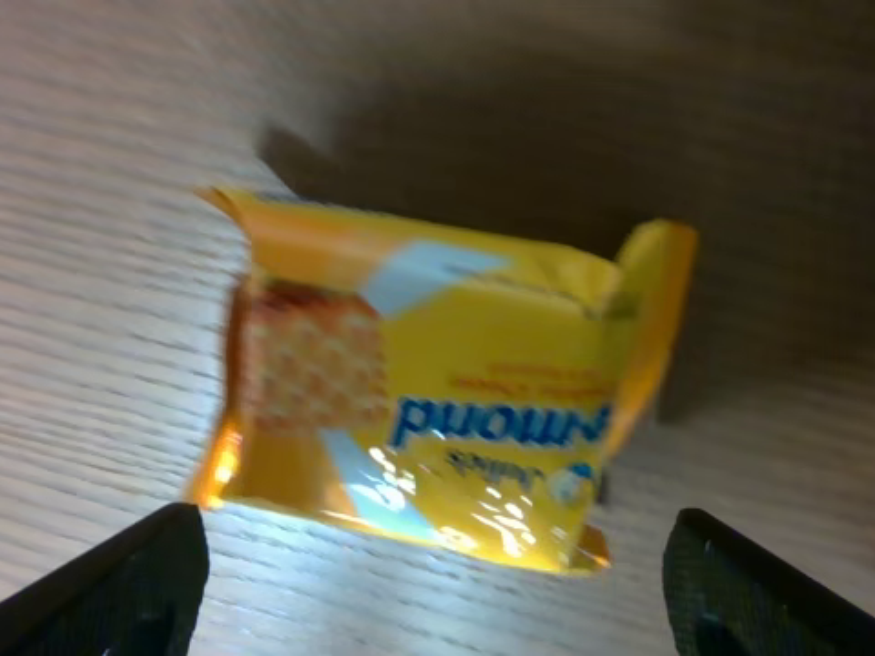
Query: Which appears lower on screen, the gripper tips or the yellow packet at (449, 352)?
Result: the gripper tips
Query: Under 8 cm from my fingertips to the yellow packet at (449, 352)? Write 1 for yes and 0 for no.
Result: 1
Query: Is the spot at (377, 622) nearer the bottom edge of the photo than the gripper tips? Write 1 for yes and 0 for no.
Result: 1
